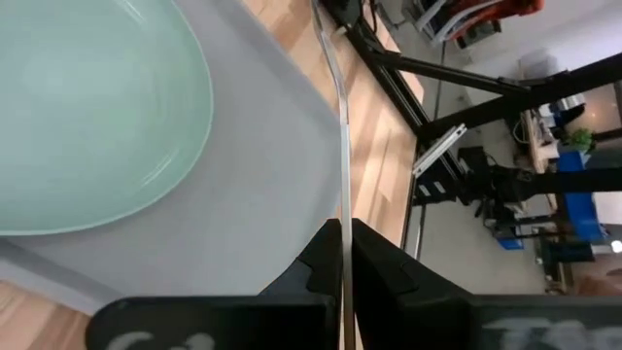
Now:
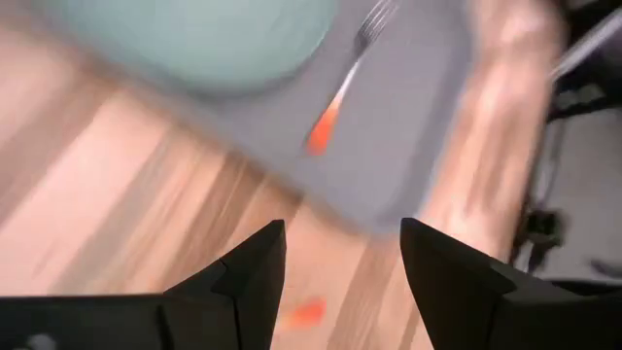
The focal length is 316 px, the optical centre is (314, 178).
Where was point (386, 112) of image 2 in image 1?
[268, 221]
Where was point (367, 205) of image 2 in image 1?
hidden
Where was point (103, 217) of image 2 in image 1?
out of view
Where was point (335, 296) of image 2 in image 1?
out of view
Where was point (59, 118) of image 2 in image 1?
out of view
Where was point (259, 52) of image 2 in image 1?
[122, 167]
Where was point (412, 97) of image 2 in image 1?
[295, 203]
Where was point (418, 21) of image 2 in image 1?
[301, 128]
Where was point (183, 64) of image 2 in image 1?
[3, 189]
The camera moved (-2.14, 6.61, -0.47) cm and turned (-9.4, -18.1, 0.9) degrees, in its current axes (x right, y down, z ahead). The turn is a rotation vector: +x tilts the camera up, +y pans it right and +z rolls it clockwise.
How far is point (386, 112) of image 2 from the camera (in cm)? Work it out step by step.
Match in image 1: (268, 221)
Lens distortion: small
With the camera's turn undone = (268, 221) rotated by (9.4, 18.1, -0.9) degrees = (369, 168)
Shift in y = 168 − 112 = 56 px
Pixels from centre = 168 − 178 = -10 px
Depth = (focal length × move down − pixels from centre × move ahead) / shift = (316 × 6.61 − (-10) × (-0.47)) / 56 = (2088.76 − 4.7) / 56 = 2084.06 / 56 = 37.2 cm
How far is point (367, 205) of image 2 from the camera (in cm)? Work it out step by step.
Match in image 1: hidden, so can't triangulate
Estimated depth ≈ 34.2 cm
